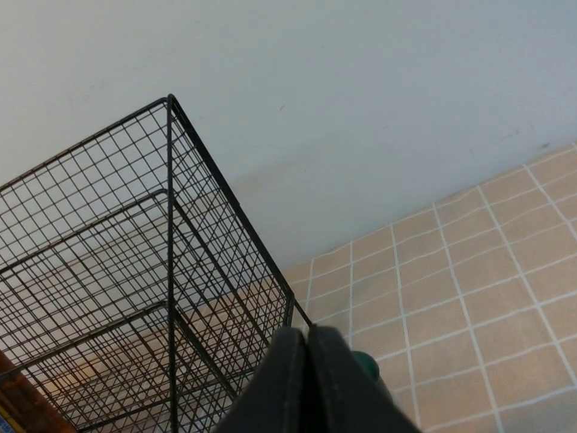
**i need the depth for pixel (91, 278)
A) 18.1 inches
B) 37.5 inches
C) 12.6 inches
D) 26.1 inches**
D

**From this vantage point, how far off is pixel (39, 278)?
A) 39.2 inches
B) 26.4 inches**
B

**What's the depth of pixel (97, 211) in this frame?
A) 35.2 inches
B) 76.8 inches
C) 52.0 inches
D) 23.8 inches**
D

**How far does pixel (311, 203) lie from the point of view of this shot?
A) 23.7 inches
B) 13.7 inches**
A

